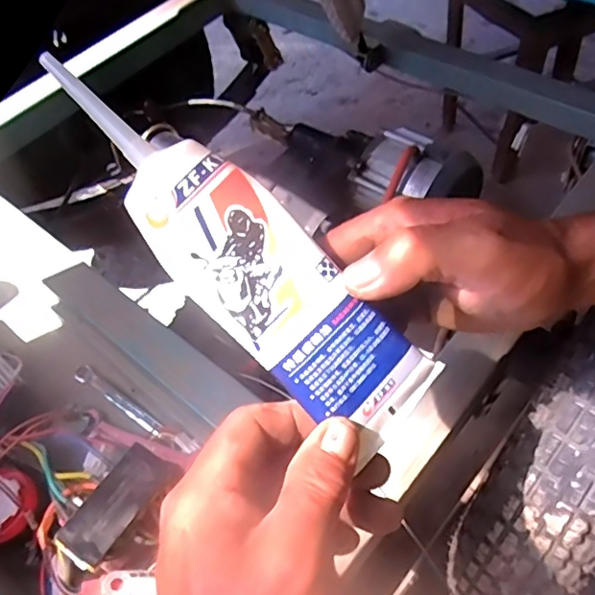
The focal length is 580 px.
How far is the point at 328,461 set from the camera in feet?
0.746

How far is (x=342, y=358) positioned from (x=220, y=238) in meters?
0.072

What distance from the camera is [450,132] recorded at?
3.816ft

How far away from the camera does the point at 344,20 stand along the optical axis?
601 millimetres

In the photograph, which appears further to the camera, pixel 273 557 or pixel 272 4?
pixel 272 4

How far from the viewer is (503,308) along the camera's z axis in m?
0.244

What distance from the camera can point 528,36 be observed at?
0.882 meters

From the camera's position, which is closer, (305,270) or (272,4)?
(305,270)

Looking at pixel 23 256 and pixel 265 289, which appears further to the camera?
pixel 23 256

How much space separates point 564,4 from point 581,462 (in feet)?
2.558

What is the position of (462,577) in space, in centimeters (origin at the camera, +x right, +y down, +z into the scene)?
(11.4, 19.4, 40.0)

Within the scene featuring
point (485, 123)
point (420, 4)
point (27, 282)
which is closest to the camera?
point (27, 282)

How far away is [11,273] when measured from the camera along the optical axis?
0.615 metres

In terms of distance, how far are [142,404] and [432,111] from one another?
0.908m

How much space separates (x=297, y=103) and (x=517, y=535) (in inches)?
41.45

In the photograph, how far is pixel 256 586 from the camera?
191 millimetres

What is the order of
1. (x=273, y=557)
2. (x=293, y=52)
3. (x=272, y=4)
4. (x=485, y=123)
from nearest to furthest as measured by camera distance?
(x=273, y=557) → (x=272, y=4) → (x=485, y=123) → (x=293, y=52)

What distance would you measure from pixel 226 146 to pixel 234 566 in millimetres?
1099

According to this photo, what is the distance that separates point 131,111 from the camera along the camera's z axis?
83.6cm

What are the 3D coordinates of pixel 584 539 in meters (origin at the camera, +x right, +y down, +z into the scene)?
(0.165, 0.140, 0.332)

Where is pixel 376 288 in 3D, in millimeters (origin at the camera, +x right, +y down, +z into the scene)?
(33, -4, 239)

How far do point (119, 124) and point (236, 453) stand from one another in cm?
14.7

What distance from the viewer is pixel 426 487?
726 millimetres
